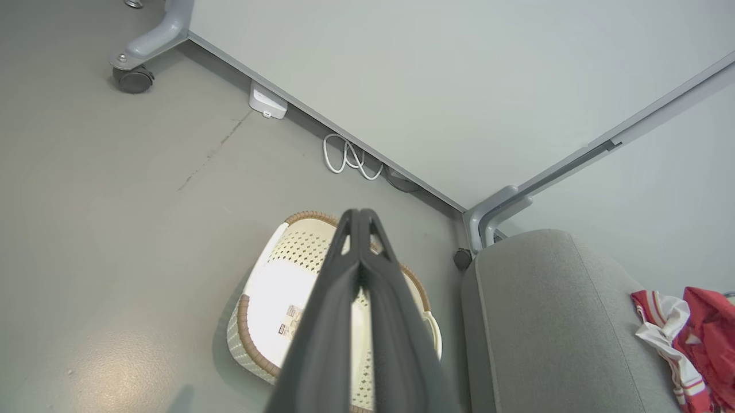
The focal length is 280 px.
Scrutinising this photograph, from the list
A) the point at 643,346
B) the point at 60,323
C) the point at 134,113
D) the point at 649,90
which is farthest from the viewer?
the point at 649,90

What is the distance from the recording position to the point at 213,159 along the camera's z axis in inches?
22.41

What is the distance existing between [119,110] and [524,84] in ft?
2.71

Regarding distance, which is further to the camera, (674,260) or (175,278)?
(674,260)

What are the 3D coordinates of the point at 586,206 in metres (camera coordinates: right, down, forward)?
(0.683, 0.025, 0.849)

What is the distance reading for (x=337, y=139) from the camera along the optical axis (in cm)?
85.2

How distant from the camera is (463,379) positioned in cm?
62.6

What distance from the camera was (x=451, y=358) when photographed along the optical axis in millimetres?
645

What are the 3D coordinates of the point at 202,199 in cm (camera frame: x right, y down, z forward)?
(-30.0, 0.1, 51.2)

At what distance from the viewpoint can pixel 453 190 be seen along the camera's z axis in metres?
0.87

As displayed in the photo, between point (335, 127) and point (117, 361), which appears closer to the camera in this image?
point (117, 361)

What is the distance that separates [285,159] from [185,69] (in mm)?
317

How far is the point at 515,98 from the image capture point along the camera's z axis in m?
0.64

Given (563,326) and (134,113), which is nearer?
(563,326)

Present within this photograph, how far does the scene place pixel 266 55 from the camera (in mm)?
637

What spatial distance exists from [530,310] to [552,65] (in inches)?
19.93

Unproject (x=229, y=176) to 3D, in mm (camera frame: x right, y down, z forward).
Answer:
(-278, -44, 569)

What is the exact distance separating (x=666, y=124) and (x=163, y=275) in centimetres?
109.0

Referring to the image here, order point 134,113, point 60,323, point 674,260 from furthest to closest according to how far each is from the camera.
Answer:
1. point 674,260
2. point 134,113
3. point 60,323

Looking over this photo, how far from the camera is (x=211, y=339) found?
0.41 meters

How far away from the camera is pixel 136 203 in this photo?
0.44m

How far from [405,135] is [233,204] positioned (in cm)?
45.4

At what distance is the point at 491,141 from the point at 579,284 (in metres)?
0.39
